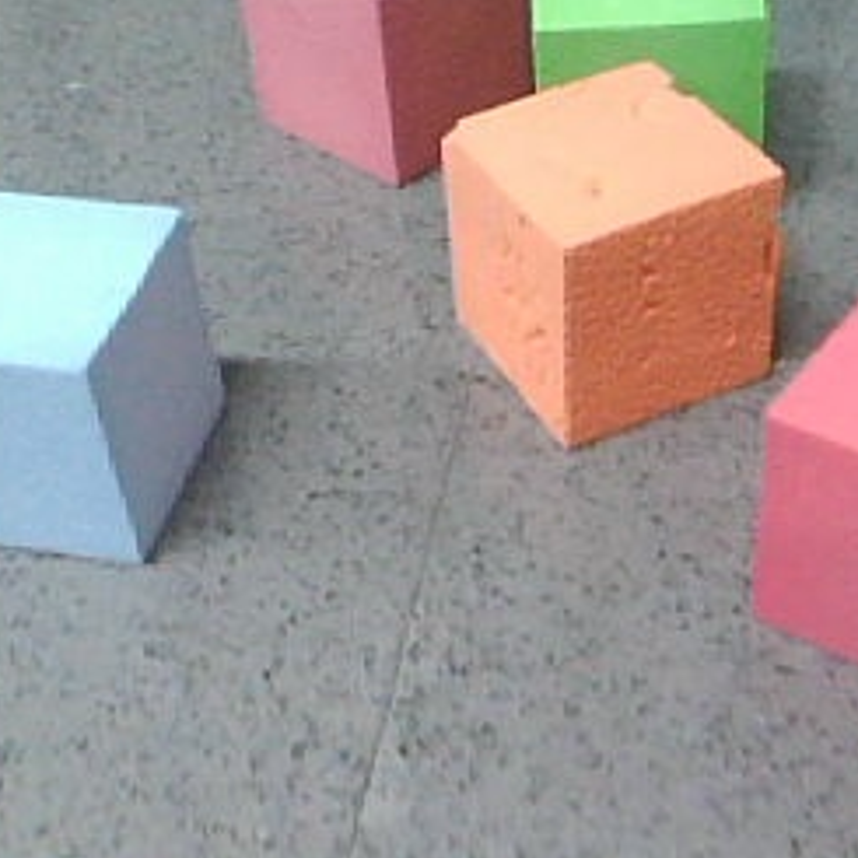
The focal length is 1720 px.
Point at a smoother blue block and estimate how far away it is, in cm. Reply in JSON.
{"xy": [29, 358], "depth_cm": 37.1}
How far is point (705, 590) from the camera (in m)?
0.392
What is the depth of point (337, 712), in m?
0.373
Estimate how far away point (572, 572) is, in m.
0.399
